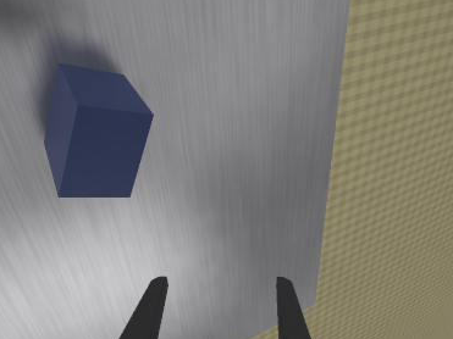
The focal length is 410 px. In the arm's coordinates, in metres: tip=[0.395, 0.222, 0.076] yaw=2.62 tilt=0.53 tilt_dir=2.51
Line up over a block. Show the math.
Block: pixel (95, 133)
Spot straight below the gripper: (136, 142)
Offset right in the picture ≈ -0.014 m
Offset up in the picture ≈ 0.009 m
Picture right, in the arm's axes = (cos(yaw), sin(yaw)) = (cos(2.62), sin(2.62)) = (-0.867, 0.498)
Picture up, in the arm's axes = (-sin(yaw), cos(yaw)) = (-0.498, -0.867)
Move = offset right * picture right + offset up * picture up = -0.014 * (-0.867, 0.498) + 0.009 * (-0.498, -0.867) = (0.008, -0.015) m
Target = tip + move = (0.395, 0.222) + (0.008, -0.015) = (0.403, 0.207) m
Length of the move = sqrt(0.008^2 + (-0.015)^2) = 0.017 m
Lined up already (within 0.02 m)? 0.017 < 0.02, so yes
